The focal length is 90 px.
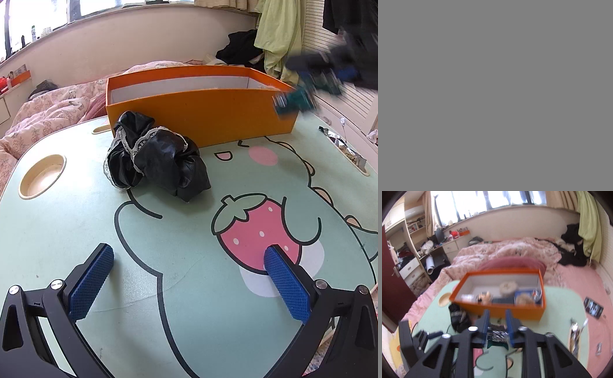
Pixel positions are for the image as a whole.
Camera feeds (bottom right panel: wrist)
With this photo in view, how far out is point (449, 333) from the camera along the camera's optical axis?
0.211m

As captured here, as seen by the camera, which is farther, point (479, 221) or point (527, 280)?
point (479, 221)

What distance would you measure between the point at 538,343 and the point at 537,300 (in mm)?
140

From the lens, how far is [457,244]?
3.820 feet

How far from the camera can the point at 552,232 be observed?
0.885 meters

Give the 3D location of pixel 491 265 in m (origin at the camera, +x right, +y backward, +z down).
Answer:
(-0.025, -0.366, -0.098)

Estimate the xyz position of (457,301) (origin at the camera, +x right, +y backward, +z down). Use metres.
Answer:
(-0.102, -0.209, 0.031)

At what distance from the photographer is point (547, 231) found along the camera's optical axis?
2.995ft

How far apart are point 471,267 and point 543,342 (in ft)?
2.159

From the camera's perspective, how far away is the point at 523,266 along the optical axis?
12.41 inches

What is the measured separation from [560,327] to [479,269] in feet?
1.281

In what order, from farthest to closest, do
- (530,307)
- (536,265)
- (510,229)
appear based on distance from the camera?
1. (510,229)
2. (536,265)
3. (530,307)

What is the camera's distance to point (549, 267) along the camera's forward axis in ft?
1.799

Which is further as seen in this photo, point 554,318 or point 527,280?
point 527,280

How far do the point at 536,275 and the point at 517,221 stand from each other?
3.924 ft

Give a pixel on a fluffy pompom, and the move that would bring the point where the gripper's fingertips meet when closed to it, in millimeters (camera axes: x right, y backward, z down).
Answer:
(508,287), offset (31, -133, -42)

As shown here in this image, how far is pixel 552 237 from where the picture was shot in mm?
942

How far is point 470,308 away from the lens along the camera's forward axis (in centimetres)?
21.7

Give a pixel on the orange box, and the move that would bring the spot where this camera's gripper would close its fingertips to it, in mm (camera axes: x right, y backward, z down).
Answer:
[502,311], offset (11, -58, 12)

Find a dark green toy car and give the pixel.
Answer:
(497, 335)
